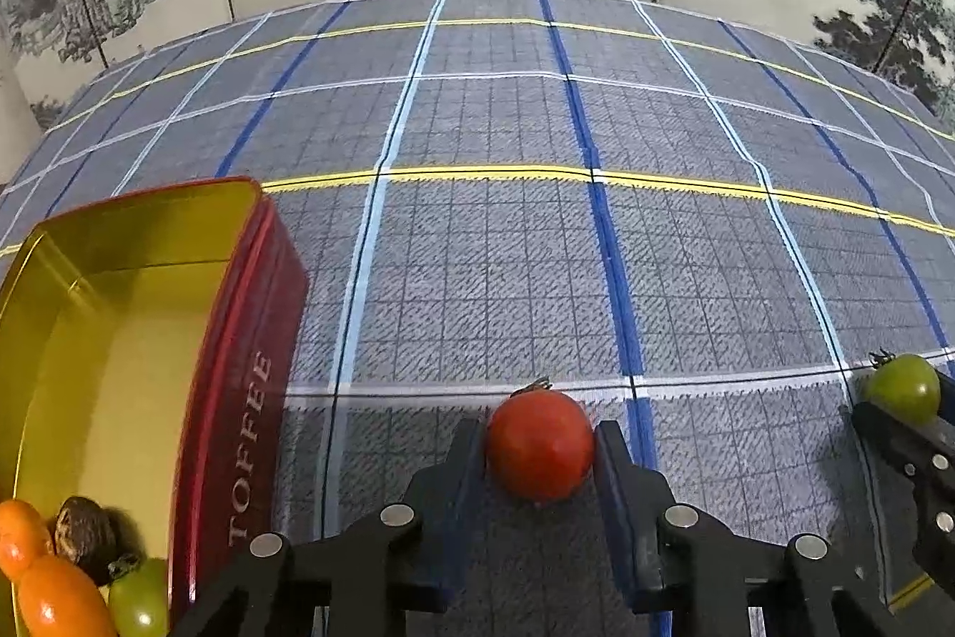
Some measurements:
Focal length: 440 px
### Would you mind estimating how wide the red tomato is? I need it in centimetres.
3 cm

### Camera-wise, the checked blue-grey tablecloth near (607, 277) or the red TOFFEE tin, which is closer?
the red TOFFEE tin

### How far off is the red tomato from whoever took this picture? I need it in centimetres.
11 cm

